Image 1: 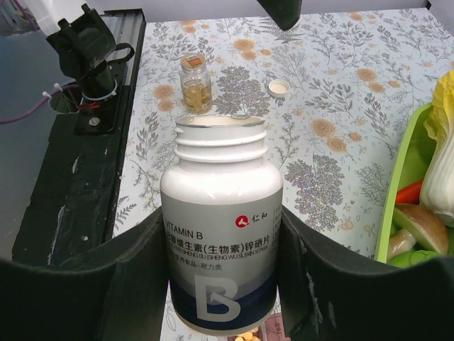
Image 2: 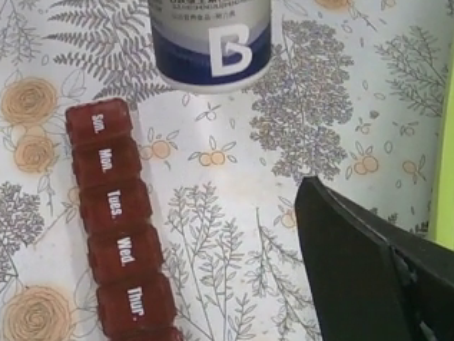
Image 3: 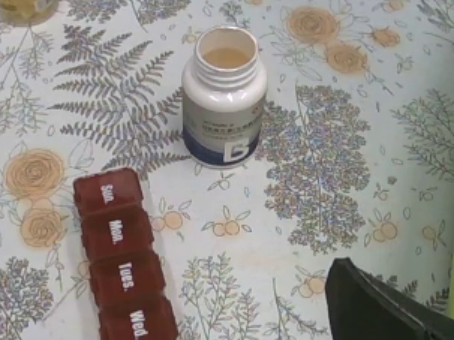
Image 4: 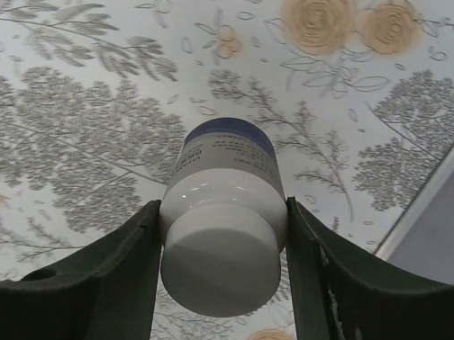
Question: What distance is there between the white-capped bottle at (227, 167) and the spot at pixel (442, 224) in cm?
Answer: 19cm

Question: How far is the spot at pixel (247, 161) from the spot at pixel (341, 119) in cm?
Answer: 11cm

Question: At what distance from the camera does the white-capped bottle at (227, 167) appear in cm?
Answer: 12cm

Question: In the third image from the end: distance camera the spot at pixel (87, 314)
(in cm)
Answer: 31cm

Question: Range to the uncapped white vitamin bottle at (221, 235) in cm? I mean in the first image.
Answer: 10cm

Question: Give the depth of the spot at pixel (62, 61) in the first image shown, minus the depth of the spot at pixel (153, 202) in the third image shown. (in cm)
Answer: 6cm

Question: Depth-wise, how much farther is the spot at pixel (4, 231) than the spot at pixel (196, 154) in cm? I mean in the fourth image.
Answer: 11cm

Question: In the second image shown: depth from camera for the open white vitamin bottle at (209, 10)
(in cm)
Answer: 21cm

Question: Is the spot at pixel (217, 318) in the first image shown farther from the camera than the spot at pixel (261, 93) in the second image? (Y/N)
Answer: N

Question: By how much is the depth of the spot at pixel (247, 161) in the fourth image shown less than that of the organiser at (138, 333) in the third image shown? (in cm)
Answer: 17cm

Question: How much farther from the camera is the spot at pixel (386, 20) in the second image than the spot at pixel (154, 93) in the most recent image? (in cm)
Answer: 22cm

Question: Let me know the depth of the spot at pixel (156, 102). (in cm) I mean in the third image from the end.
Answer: 38cm

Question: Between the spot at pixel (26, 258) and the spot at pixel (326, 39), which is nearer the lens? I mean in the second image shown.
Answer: the spot at pixel (26, 258)

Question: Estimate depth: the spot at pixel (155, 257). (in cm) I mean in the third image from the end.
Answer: 31cm

